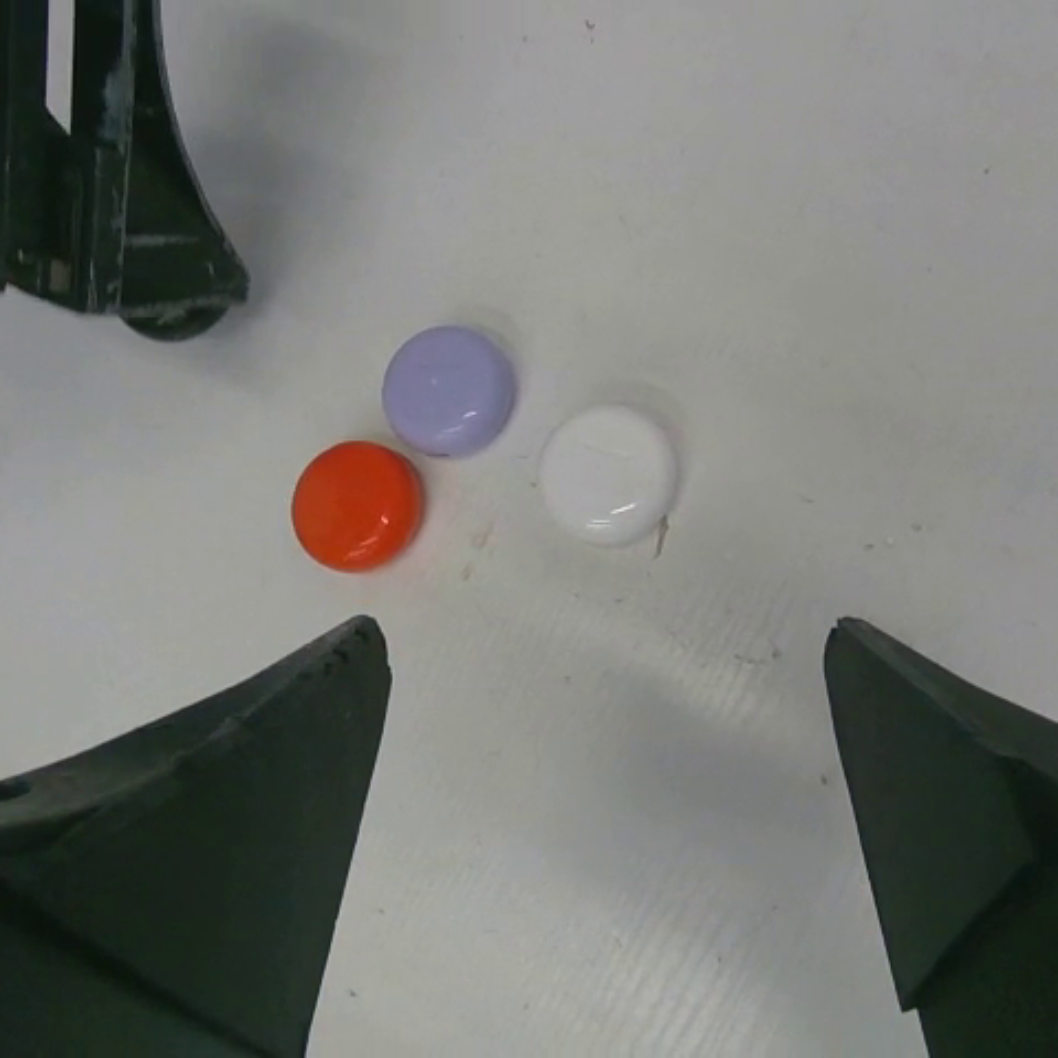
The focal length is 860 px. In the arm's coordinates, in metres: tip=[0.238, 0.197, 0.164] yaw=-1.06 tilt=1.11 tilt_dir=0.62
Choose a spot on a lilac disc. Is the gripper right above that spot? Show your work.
Lilac disc: pixel (448, 386)
Where the gripper would land: (708, 679)
Error right in the image ≈ -0.090 m
Error up in the image ≈ 0.104 m
Image right, in the arm's axes = (cos(yaw), sin(yaw)) = (cos(-1.06), sin(-1.06)) = (0.489, -0.872)
Image up, in the arm's axes = (-sin(yaw), cos(yaw)) = (0.872, 0.489)
Move = error right × image right + error up × image up = -0.090 × (0.489, -0.872) + 0.104 × (0.872, 0.489) = (0.047, 0.129) m
Target = tip + move = (0.238, 0.197) + (0.047, 0.129) = (0.285, 0.326) m
Distance to move = √(0.047² + 0.129²) = 0.137 m
Lined up (within 0.02 m)? 0.137 ≥ 0.02, so no
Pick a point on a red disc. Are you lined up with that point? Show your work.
Red disc: pixel (355, 512)
Where the gripper would land: (708, 679)
Error right in the image ≈ -0.124 m
Error up in the image ≈ 0.059 m
Image right, in the arm's axes = (cos(yaw), sin(yaw)) = (cos(-1.06), sin(-1.06)) = (0.489, -0.872)
Image up, in the arm's axes = (-sin(yaw), cos(yaw)) = (0.872, 0.489)
Move = error right × image right + error up × image up = -0.124 × (0.489, -0.872) + 0.059 × (0.872, 0.489) = (-0.009, 0.137) m
Target = tip + move = (0.238, 0.197) + (-0.009, 0.137) = (0.229, 0.334) m
Distance to move = √((-0.009)² + 0.137²) = 0.137 m
Lined up (within 0.02 m)? 0.137 ≥ 0.02, so no
